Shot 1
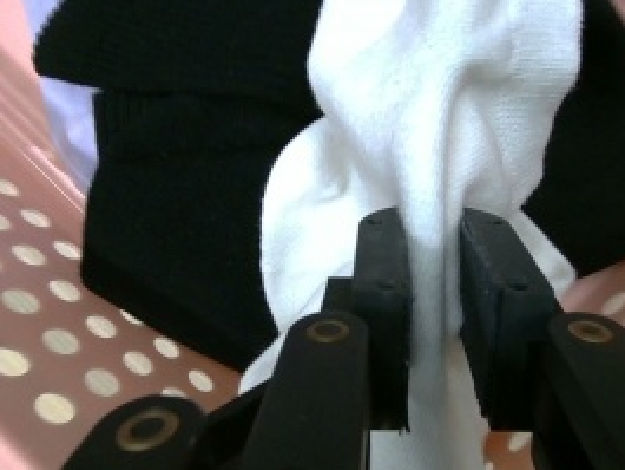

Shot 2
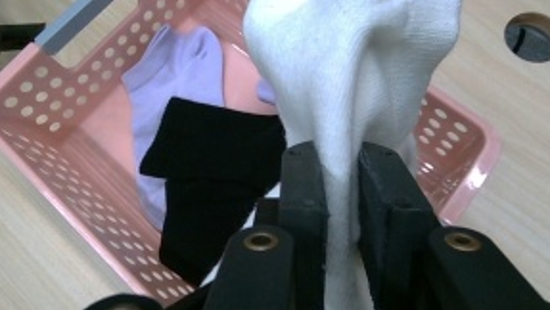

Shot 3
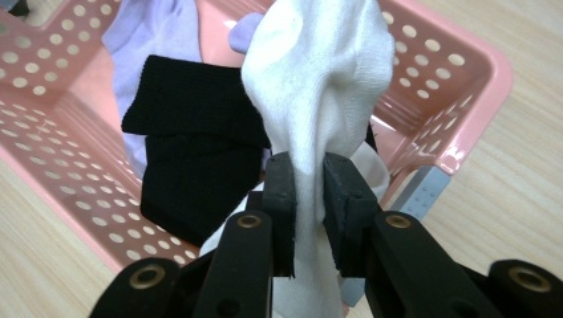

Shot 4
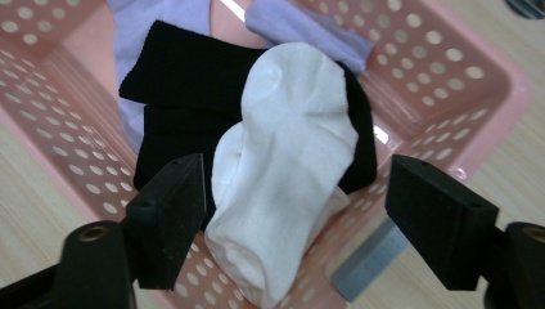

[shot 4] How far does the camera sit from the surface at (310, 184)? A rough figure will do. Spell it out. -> sixteen centimetres
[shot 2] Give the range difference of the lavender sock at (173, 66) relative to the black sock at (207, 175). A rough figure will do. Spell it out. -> six centimetres
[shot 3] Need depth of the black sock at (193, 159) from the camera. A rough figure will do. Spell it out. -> twenty-one centimetres
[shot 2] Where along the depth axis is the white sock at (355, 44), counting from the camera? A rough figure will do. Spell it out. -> nine centimetres
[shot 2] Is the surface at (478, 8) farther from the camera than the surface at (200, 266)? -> yes
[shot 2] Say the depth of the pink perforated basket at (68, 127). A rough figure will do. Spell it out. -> thirty-six centimetres
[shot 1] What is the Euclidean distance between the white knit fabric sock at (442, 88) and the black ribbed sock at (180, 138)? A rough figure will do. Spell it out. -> nine centimetres
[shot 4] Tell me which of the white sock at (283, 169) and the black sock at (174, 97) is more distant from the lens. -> the black sock
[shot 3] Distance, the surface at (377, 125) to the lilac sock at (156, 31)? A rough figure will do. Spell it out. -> twenty-one centimetres
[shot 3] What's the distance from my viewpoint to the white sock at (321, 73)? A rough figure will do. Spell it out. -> nine centimetres
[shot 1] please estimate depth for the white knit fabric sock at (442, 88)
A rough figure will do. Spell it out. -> nine centimetres
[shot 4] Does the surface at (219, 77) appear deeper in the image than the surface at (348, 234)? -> yes
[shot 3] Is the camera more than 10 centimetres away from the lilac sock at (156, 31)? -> yes
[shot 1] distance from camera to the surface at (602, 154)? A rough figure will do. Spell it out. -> fourteen centimetres
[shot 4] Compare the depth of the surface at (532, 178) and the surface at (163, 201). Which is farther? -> the surface at (532, 178)
